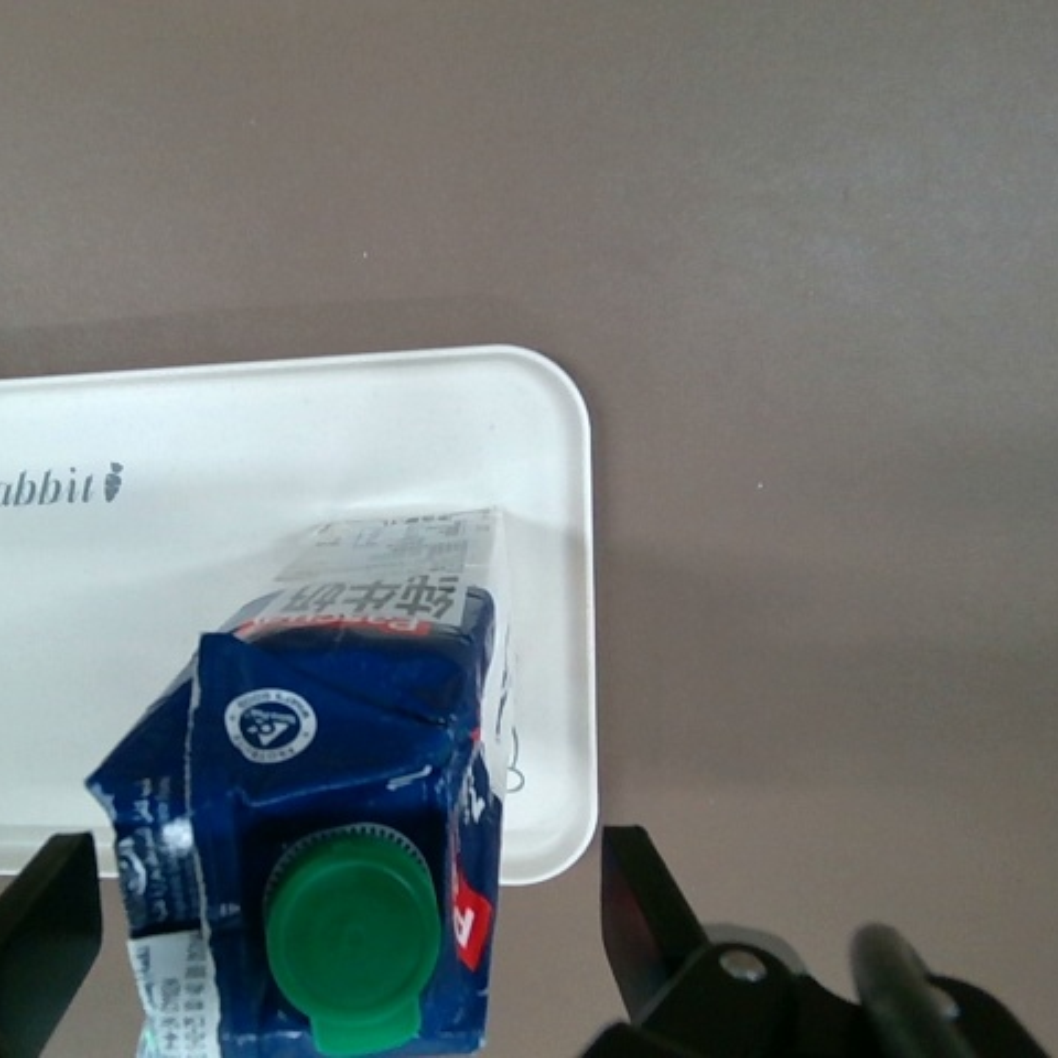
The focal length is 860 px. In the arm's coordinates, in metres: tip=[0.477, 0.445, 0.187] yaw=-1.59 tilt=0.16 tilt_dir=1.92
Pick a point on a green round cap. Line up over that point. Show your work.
Green round cap: pixel (353, 948)
Spot straight below the gripper: (350, 843)
Offset right in the image ≈ 0.004 m
Offset up in the image ≈ -0.009 m
Image right, in the arm's axes = (cos(yaw), sin(yaw)) = (cos(-1.59), sin(-1.59)) = (-0.019, -1.000)
Image up, in the arm's axes = (-sin(yaw), cos(yaw)) = (1.000, -0.019)
Move = offset right × image right + offset up × image up = 0.004 × (-0.019, -1.000) + (-0.009) × (1.000, -0.019) = (-0.009, -0.004) m
Target = tip + move = (0.477, 0.445) + (-0.009, -0.004) = (0.468, 0.441) m
Distance to move = √((-0.009)² + (-0.004)²) = 0.010 m
Lined up to begin with (within 0.02 m)? 0.010 < 0.02, so yes
